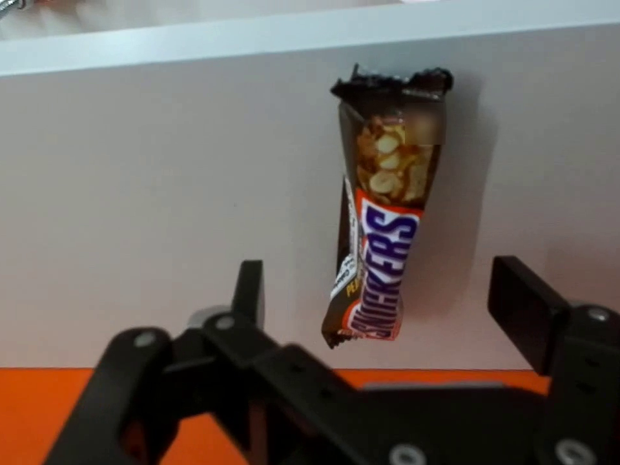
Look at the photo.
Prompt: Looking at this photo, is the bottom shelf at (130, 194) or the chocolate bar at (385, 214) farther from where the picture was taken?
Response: The bottom shelf.

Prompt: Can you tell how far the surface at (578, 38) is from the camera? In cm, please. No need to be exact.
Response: 14 cm.

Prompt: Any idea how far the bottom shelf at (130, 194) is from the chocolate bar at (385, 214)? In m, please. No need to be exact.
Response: 0.10 m.

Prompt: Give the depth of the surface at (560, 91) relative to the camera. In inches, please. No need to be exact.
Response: 6 in.

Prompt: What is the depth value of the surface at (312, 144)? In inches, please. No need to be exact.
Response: 7 in.

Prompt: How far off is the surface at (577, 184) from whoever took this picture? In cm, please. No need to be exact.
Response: 18 cm.

